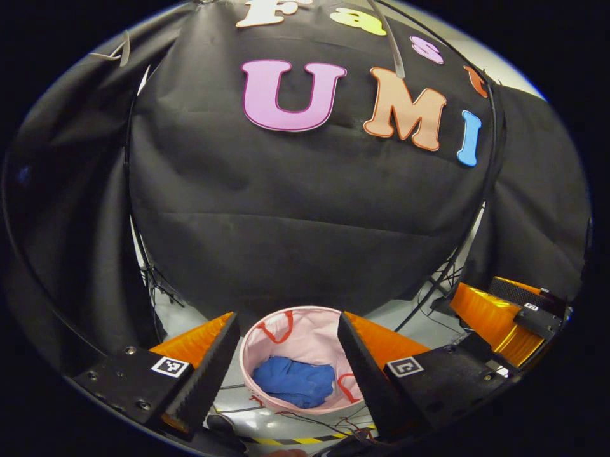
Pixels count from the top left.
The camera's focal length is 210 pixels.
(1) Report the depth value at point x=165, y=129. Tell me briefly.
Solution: About 40.1 cm from the camera.
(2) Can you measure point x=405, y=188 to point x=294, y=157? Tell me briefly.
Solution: My estimate is 39.1 cm.
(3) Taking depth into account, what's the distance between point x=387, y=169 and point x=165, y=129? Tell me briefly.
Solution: The distance is about 67.9 cm.
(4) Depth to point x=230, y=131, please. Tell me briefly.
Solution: Roughly 46.0 cm from the viewpoint.
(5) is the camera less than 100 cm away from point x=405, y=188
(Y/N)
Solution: Y
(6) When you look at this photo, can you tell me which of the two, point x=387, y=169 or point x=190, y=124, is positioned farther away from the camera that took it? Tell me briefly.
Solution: Point x=387, y=169 lies farther out.
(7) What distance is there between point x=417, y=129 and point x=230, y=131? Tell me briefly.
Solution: Around 57.5 cm.
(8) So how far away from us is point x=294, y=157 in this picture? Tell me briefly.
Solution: The depth is 52.9 cm.
